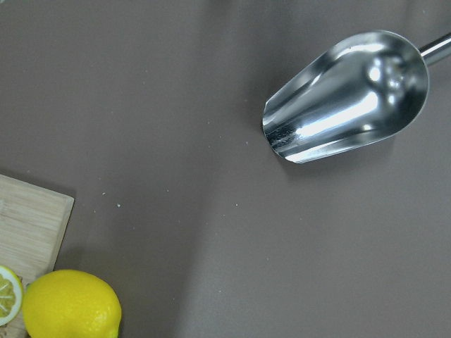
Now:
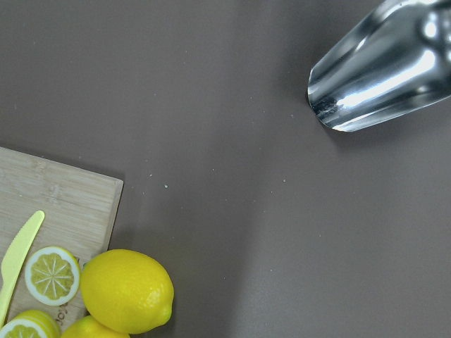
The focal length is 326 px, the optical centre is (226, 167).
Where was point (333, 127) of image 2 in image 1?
[285, 157]
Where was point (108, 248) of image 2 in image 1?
[54, 268]
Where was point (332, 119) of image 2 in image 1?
[285, 149]
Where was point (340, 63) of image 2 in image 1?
[295, 95]
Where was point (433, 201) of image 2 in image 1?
[371, 230]
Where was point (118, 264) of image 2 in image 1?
[63, 287]
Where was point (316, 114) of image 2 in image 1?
[270, 143]
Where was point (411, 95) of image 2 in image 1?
[356, 132]
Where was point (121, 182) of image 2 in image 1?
[71, 199]
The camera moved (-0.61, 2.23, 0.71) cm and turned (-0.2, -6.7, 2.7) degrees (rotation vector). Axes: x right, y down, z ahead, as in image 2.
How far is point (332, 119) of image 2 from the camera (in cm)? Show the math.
In image 1: (285, 149)
Lens distortion: small
Without the rotation = (285, 149) rotated by (0.2, 6.7, -2.7) degrees = (324, 144)
Shift in y = 144 - 119 = 25 px
Pixels from centre = 144 - 167 = -23 px
Depth = (focal length * move down - pixels from centre * move ahead) / shift = (326 * 2.23 - (-23) * 0.71) / 25 = (726.98 - (-16.33)) / 25 = 743.31 / 25 = 29.7 cm
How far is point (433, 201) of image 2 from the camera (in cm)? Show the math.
In image 1: (371, 230)
Lens distortion: small
Without the rotation = (371, 230) rotated by (0.2, 6.7, -2.7) degrees = (422, 224)
Shift in y = 224 - 201 = 23 px
Pixels from centre = 224 - 167 = 57 px
Depth = (focal length * move down - pixels from centre * move ahead) / shift = (326 * 2.23 - 57 * 0.71) / 23 = (726.98 - 40.47) / 23 = 686.51 / 23 = 29.8 cm
